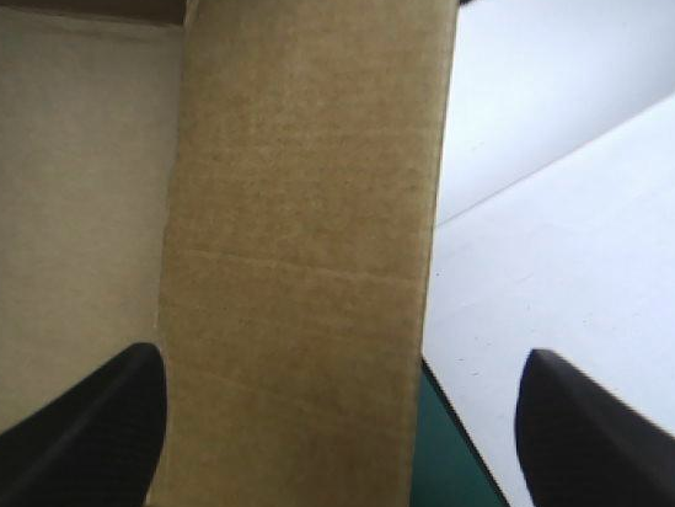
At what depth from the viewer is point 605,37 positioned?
39.0cm

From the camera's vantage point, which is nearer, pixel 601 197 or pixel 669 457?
pixel 669 457

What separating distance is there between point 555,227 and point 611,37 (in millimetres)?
132

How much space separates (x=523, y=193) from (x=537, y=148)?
3.7cm

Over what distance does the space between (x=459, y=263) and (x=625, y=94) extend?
15.5 centimetres

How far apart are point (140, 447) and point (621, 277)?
330 mm

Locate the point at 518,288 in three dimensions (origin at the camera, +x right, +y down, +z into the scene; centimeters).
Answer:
(11.0, 2.1, 37.1)

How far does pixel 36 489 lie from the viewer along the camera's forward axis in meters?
0.07

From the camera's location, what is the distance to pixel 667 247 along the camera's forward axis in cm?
36.7

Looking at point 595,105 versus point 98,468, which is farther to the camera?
point 595,105

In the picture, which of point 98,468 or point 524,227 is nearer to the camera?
point 98,468

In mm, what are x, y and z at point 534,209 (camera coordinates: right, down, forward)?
(120, -27, 371)

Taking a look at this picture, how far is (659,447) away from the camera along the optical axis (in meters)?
0.09

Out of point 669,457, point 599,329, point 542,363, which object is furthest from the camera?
point 599,329

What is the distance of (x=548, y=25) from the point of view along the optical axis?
391mm

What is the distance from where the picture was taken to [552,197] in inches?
14.57

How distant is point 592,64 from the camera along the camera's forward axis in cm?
39.1

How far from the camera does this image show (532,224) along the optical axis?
14.59 inches

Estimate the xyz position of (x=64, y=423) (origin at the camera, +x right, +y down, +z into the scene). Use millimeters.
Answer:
(-39, 24, 88)

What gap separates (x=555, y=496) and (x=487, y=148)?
314 mm

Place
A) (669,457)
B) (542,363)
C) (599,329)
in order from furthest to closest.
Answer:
(599,329) > (542,363) > (669,457)

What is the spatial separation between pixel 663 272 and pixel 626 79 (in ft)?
0.41

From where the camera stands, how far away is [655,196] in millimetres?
367
